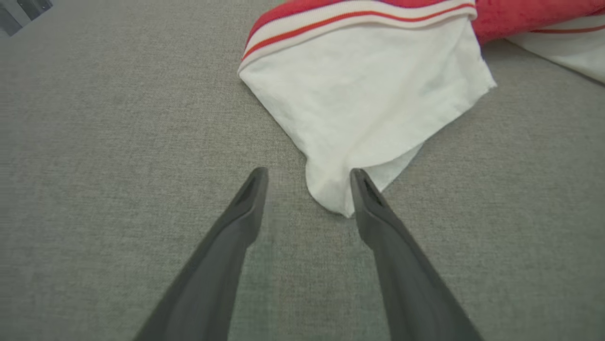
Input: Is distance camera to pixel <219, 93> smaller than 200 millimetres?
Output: Yes
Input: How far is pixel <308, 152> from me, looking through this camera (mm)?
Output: From where the picture was taken, pixel <308, 152> is about 129 millimetres away.
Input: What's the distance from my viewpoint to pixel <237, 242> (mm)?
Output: Seen from the camera, pixel <237, 242> lies at a depth of 73 millimetres.
